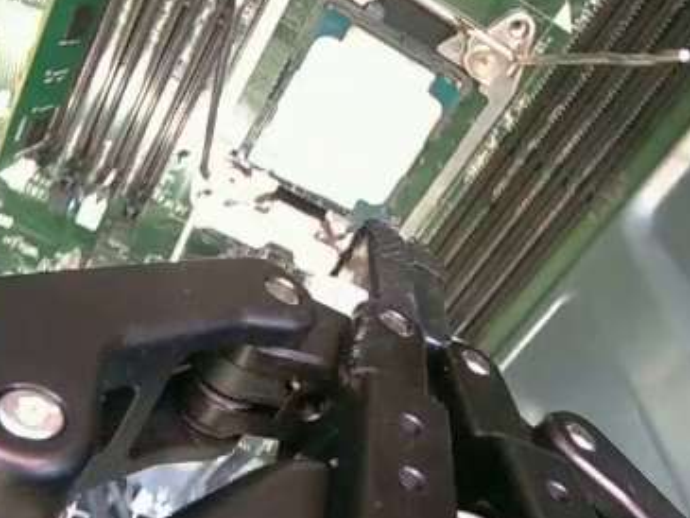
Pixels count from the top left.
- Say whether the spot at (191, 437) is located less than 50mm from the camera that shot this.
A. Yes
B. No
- B
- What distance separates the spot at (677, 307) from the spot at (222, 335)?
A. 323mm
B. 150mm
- B
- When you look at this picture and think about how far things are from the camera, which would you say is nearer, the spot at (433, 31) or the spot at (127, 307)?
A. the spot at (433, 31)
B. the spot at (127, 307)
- B
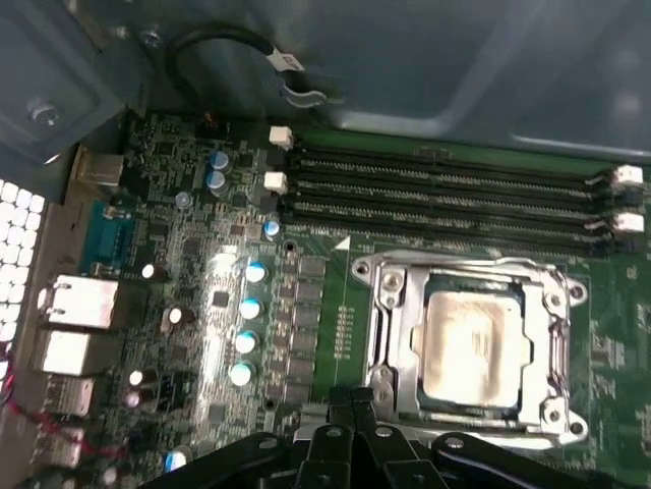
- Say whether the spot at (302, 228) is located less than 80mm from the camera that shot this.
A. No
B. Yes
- A
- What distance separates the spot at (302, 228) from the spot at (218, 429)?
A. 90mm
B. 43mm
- A
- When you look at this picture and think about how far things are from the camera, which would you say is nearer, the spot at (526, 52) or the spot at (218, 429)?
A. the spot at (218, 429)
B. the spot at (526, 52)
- B
